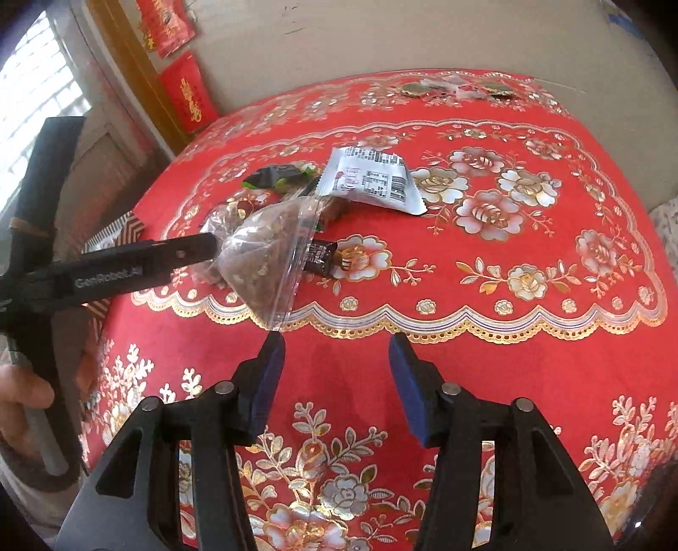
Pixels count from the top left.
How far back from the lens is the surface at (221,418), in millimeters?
62 mm
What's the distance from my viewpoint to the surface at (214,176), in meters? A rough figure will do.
0.35 m
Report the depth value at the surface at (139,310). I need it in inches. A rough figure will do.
9 in
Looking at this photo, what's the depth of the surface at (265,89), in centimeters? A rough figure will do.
54 cm
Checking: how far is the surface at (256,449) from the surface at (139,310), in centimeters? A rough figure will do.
21 cm
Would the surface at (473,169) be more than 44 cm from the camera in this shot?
No
